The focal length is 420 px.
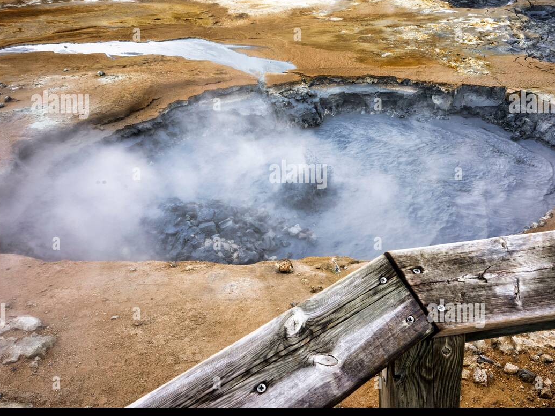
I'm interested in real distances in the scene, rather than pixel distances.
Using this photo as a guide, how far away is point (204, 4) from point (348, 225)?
11.6 metres

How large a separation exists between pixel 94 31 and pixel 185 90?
20.7ft

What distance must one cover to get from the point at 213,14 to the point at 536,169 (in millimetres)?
10947

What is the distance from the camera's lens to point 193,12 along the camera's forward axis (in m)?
14.3

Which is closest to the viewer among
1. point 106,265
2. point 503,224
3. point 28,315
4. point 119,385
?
point 119,385

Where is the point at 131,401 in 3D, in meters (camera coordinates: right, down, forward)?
(-1.02, 1.35, 3.03)

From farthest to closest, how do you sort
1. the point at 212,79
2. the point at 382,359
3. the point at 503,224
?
the point at 212,79 > the point at 503,224 > the point at 382,359

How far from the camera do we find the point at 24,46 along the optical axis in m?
12.1

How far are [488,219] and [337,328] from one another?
6.47m

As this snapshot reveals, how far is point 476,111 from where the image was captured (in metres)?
8.26

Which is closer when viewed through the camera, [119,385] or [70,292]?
[119,385]

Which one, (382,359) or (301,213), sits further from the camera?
(301,213)

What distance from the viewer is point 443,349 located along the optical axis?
3.17ft

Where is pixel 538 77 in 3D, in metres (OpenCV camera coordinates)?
(5.30, -2.65, 8.25)

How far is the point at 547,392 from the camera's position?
265 centimetres

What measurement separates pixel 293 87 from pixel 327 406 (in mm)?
8546

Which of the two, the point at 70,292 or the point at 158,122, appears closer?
the point at 70,292

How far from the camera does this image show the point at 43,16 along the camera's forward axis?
14.7 m

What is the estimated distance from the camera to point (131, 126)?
7.73 metres

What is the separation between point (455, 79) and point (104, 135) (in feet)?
22.4

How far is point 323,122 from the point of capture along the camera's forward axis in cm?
868

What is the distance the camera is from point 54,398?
3.12 m

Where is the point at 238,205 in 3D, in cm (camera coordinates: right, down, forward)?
(-63, -5, 696)
